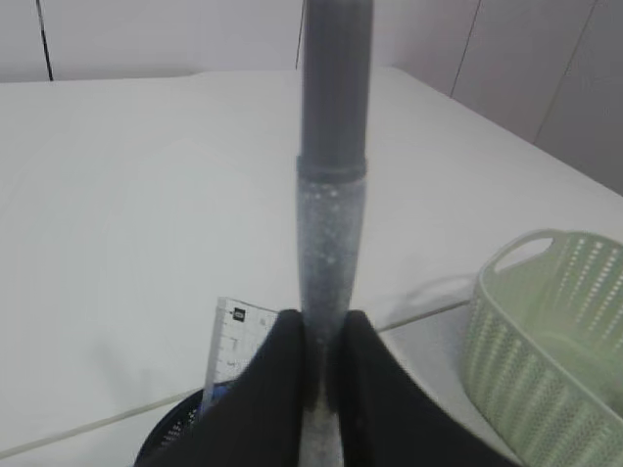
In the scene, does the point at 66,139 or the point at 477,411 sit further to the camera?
the point at 66,139

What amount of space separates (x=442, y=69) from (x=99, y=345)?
897mm

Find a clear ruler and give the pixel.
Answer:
(231,346)

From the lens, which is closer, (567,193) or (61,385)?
(61,385)

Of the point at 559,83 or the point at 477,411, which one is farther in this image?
the point at 559,83

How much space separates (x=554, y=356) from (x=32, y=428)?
36.5cm

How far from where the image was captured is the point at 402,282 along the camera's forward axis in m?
0.431

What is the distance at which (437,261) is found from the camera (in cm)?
46.3

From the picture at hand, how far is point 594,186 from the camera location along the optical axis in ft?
2.080

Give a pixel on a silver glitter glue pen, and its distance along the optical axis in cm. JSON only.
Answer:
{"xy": [333, 196], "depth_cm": 9.5}

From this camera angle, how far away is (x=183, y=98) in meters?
0.693

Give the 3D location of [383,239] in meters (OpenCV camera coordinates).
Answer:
(0.072, 0.006, 0.480)

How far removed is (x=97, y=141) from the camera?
0.561 metres

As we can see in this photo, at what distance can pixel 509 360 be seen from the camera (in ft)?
0.922

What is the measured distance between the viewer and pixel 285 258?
43.6cm

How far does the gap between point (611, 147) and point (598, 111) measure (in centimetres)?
9.1

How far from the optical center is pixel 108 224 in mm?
442

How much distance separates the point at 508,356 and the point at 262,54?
682mm

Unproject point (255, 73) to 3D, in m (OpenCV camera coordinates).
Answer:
(-0.096, -0.272, 0.813)
